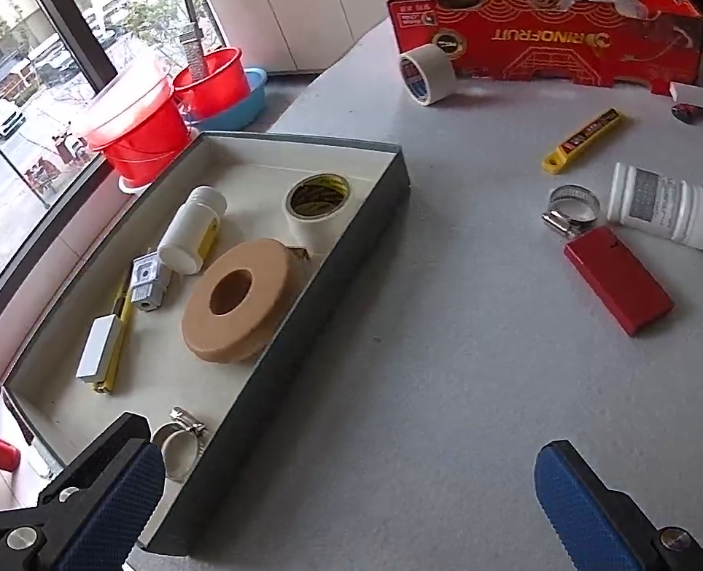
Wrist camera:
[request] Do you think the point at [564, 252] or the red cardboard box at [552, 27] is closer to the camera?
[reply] the point at [564, 252]
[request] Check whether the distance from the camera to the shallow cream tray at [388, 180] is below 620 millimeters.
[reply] yes
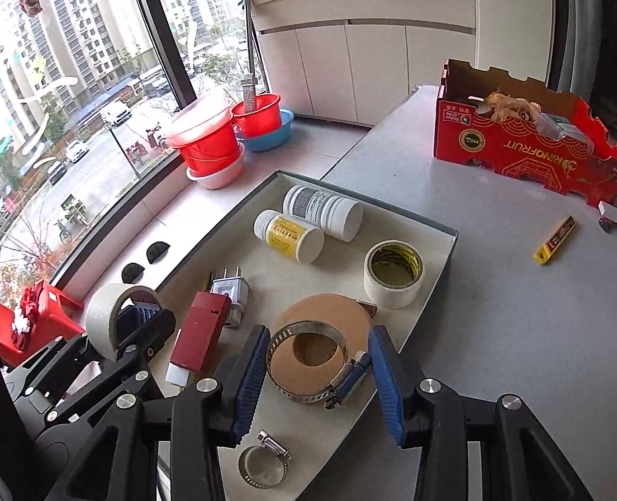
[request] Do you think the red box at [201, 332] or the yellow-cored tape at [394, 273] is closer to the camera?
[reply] the red box
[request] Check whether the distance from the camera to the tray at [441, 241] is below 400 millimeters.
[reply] yes
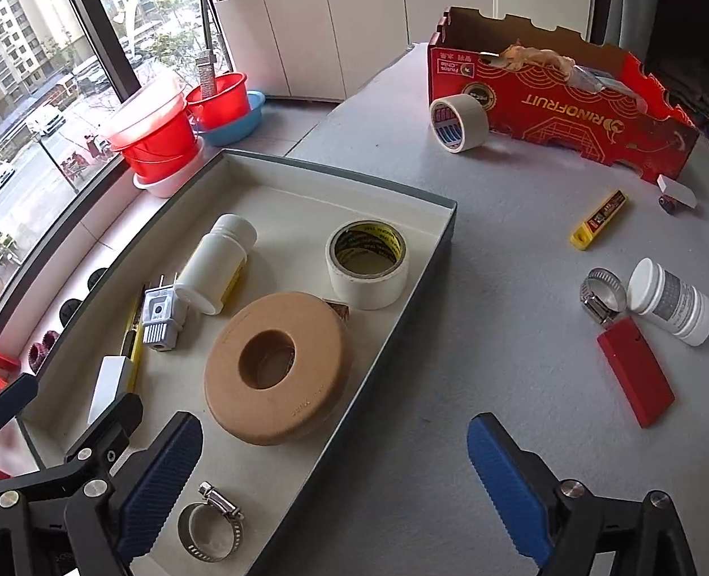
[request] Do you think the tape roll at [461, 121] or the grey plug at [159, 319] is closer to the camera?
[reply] the grey plug
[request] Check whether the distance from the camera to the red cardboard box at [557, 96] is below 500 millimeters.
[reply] yes
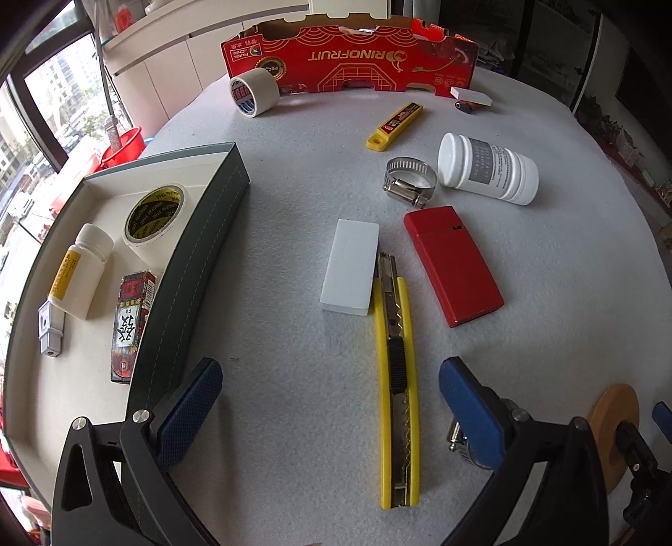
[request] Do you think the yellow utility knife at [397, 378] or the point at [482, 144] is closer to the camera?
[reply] the yellow utility knife at [397, 378]
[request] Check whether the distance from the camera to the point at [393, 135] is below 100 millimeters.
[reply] no
